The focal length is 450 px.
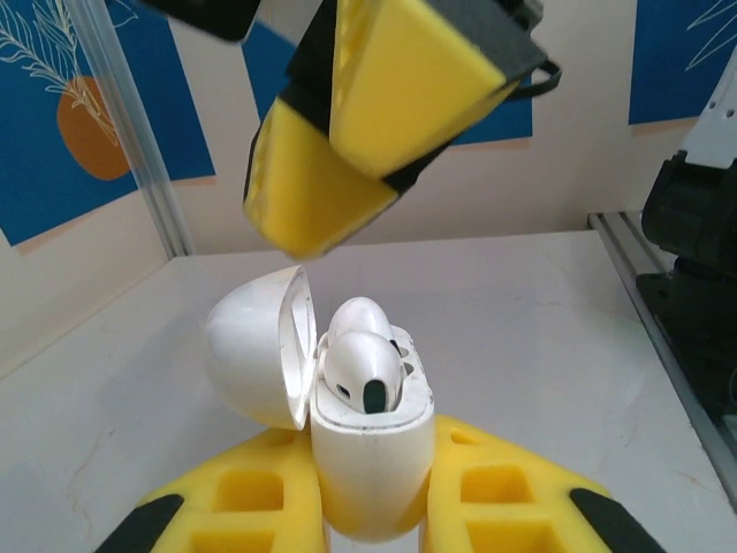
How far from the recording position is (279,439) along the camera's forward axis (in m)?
0.076

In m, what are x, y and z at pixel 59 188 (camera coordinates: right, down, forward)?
(-0.453, -0.128, 0.655)

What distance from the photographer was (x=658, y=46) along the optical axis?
0.562 m

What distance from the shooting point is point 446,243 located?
66.9cm

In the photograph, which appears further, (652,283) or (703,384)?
(652,283)

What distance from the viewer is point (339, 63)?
11.0 centimetres

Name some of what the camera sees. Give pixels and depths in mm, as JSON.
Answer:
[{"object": "white charging case", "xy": [371, 461], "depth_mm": 64}, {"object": "lid", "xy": [256, 355], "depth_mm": 66}]

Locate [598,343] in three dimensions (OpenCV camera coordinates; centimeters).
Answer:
(20.8, 6.2, 40.9)

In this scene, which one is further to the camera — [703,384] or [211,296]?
[211,296]

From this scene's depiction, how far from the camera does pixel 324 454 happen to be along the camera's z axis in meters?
0.067

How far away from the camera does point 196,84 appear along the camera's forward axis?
73.0 cm

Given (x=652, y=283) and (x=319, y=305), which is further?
(x=319, y=305)

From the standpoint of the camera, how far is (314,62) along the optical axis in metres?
0.167

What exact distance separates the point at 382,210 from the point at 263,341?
11.1 centimetres

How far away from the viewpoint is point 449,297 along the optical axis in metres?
0.528

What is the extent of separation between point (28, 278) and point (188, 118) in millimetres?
347

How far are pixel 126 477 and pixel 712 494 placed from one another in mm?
413
